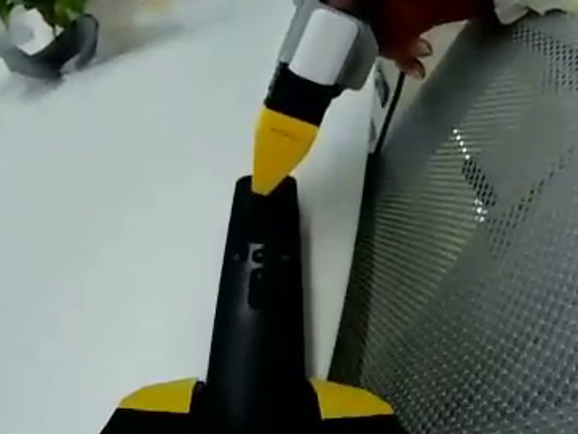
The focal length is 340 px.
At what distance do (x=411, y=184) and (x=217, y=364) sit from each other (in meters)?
0.147

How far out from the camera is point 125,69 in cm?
41.1

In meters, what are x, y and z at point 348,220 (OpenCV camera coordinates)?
(0.036, 0.002, 0.199)

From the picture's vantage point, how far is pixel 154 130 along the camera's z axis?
27.9 centimetres

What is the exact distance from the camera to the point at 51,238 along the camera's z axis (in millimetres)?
179

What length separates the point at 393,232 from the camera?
0.623 feet

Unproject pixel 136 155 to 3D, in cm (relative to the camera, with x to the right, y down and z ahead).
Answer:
(-12.2, -4.9, 24.8)

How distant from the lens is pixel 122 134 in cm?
27.2

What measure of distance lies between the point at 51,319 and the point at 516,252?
220 millimetres

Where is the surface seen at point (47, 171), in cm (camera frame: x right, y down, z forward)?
(-20.3, -3.8, 23.0)

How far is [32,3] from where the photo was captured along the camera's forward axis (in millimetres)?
360

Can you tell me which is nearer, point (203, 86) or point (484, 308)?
point (484, 308)

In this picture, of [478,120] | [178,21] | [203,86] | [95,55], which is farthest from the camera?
[178,21]

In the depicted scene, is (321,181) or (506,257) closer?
(506,257)

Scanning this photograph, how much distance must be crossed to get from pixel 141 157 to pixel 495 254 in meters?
0.247

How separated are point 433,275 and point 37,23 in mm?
701

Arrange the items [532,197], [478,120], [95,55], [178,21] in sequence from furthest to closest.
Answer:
[178,21] > [95,55] > [478,120] > [532,197]

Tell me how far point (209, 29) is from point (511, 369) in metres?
0.698

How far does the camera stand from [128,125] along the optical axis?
284mm

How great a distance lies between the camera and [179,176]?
0.229 meters

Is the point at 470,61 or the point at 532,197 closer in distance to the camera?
the point at 532,197

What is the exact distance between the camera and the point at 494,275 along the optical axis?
12.1cm

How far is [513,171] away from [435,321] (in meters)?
0.077
